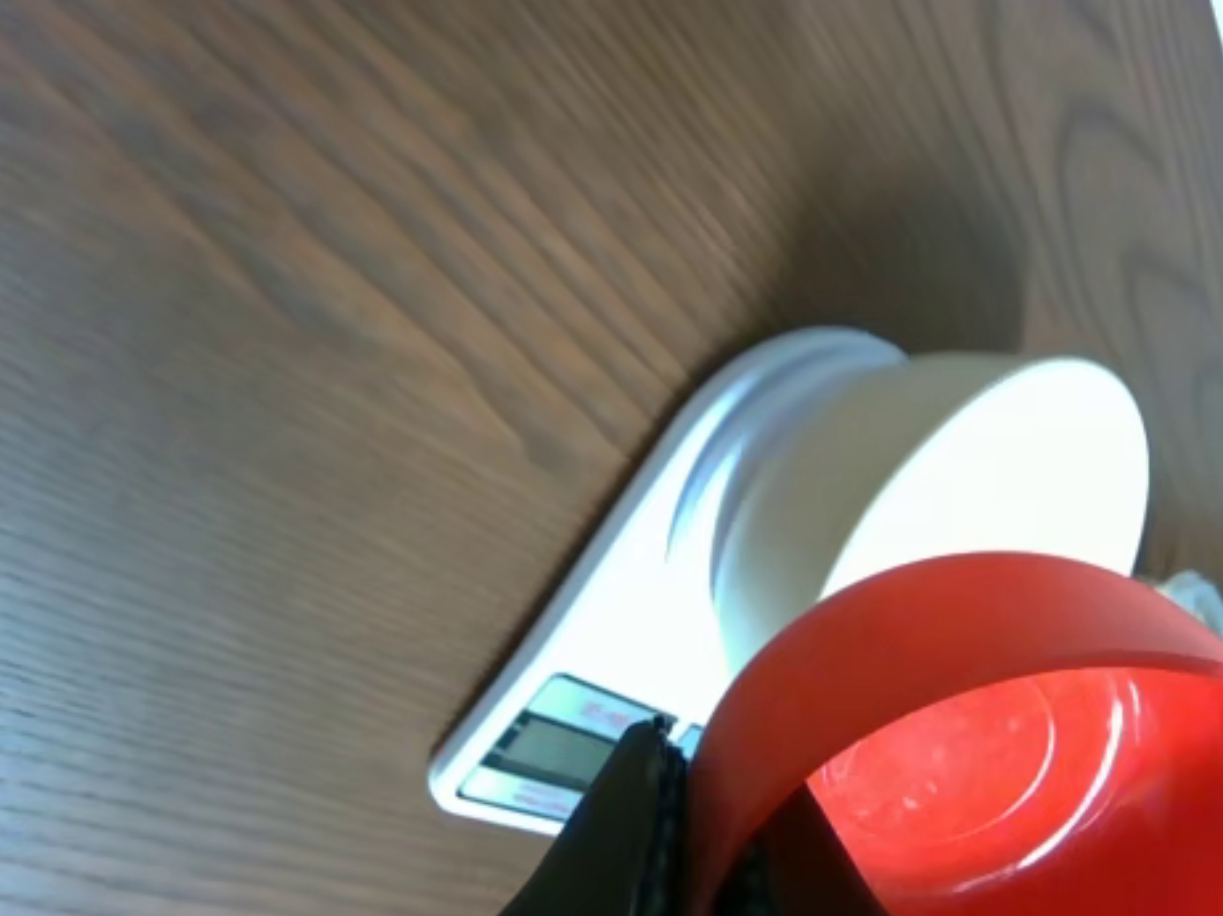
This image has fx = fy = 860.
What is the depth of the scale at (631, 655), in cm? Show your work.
True size ~ 20.6 cm
Edge pixels: (514, 655), (1113, 379)
Size in the image = sqrt((1113 - 514)**2 + (655 - 379)**2) = 660 px
Distance from the camera = focal length * true size / size in the image = 860 * 20.6 / 660 = 26.8 cm
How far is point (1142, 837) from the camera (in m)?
0.10
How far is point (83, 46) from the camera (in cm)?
17.5
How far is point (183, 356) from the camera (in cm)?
20.5
